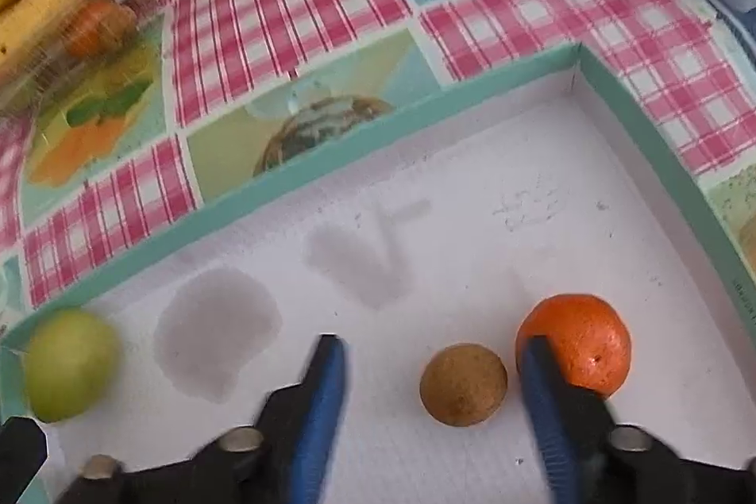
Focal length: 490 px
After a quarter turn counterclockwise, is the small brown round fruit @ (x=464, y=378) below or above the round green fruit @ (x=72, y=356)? above
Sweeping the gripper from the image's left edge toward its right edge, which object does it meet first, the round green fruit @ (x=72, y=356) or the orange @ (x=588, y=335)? the round green fruit
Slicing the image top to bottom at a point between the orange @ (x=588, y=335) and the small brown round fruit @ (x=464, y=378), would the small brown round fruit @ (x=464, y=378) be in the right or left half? left
